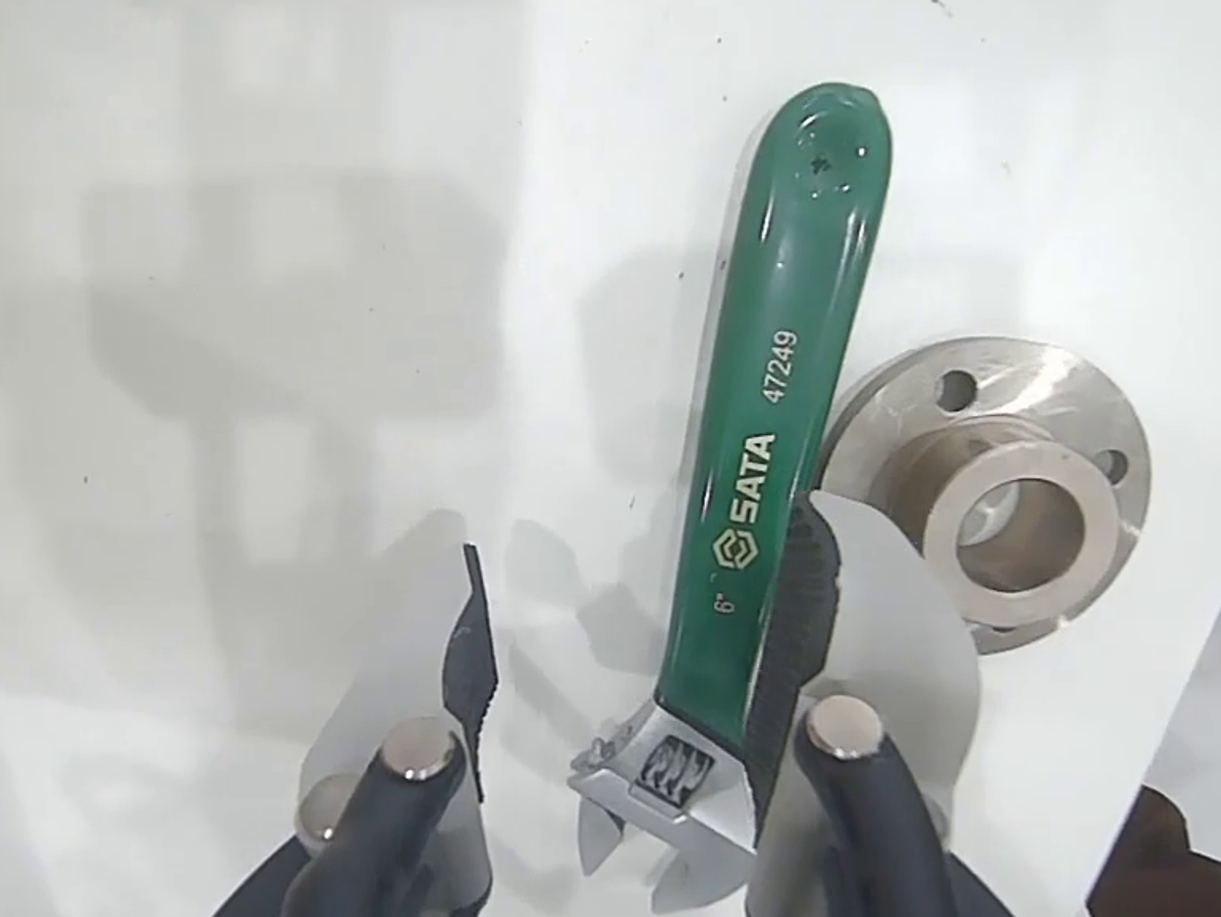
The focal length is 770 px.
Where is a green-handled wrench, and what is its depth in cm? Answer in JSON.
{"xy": [671, 771], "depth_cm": 15.5}
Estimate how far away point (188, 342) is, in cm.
13.8
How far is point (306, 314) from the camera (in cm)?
13.5
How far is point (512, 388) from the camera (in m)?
0.14
